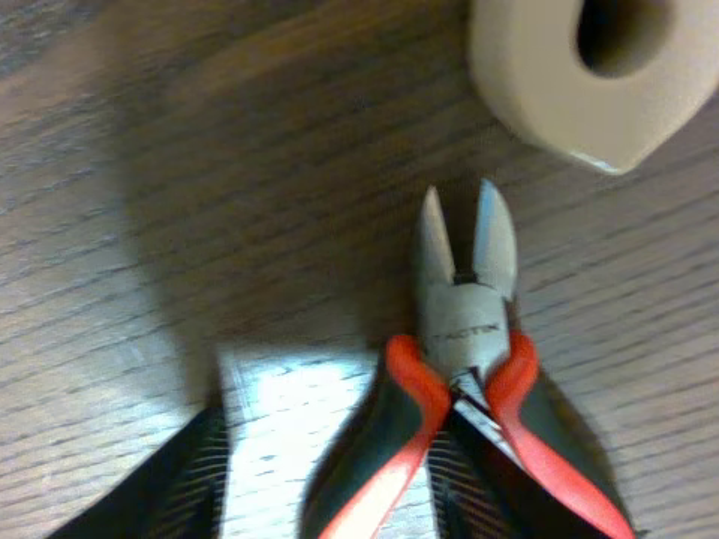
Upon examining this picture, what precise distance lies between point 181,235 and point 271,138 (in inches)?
0.85

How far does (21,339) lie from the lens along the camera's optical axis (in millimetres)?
82

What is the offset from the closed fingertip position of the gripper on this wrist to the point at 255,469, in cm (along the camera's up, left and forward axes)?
(-0.7, 1.4, 0.3)

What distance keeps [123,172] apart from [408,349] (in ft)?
0.17

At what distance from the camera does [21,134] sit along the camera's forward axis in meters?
0.07

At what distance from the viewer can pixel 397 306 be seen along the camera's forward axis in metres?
0.08

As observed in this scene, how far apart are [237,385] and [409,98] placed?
0.06m

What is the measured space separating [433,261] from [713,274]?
47 millimetres

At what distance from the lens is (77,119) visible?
0.07 meters

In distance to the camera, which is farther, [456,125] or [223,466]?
[223,466]

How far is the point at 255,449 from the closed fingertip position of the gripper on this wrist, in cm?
1.4

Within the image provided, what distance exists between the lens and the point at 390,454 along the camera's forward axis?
8.0 cm

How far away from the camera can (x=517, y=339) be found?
0.08m

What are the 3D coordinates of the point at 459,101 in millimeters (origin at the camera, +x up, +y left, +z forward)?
(24, -14, 70)

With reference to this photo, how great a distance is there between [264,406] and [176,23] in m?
0.07

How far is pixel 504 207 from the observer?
3.01 inches

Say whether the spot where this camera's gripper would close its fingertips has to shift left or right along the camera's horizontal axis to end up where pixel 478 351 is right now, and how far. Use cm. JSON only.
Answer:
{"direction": "right", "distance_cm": 2.5}

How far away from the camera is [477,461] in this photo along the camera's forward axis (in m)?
0.07

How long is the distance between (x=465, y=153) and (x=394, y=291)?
2.5 cm

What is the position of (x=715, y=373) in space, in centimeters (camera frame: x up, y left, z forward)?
(-1.9, -6.5, 9.3)

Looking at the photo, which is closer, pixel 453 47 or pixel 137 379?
pixel 453 47

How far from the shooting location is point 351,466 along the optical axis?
0.284 feet

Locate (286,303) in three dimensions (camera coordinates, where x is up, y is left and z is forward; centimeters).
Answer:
(-0.6, 1.2, 8.2)
